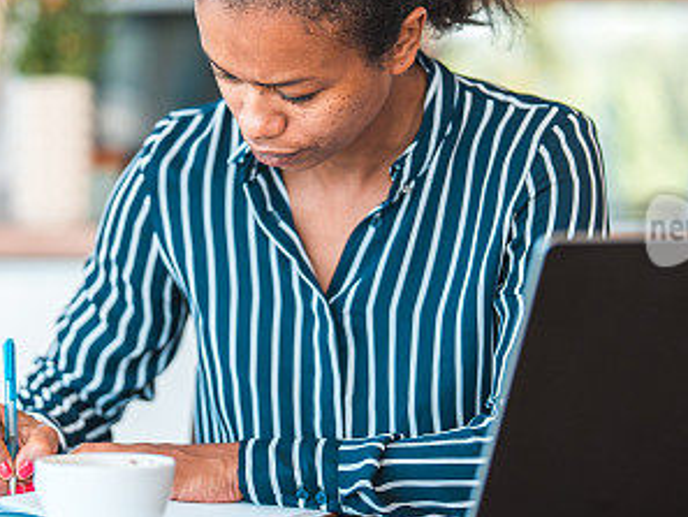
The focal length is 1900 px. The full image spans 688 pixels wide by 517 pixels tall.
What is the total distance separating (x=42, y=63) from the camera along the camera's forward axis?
11.0 ft

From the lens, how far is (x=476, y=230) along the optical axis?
1789mm

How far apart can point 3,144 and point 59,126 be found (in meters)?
1.04

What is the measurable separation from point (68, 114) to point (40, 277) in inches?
18.7

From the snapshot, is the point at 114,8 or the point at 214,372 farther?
the point at 114,8

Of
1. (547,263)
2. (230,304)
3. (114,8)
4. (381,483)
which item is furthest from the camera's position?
(114,8)

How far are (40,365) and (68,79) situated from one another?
159cm

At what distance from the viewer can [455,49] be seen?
4.61 m

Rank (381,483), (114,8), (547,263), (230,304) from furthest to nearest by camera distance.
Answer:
(114,8), (230,304), (381,483), (547,263)

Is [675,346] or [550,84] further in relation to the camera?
[550,84]

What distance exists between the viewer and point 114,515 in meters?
1.16

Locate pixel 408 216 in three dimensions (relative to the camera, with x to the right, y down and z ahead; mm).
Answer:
(61, -39, 1795)

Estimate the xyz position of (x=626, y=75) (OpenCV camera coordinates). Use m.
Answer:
(0.68, -0.44, 4.64)

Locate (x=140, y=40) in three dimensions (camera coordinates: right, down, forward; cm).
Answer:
(-48, -52, 446)

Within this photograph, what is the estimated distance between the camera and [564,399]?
1.04m

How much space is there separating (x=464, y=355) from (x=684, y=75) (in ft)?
9.81

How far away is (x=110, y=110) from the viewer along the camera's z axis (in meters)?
4.37

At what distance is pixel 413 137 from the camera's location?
1.85 meters

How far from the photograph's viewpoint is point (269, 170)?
185cm

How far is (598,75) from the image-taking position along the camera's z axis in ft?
15.2

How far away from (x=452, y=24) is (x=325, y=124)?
0.23 meters

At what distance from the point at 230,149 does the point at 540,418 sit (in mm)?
865

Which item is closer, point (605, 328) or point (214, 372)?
point (605, 328)
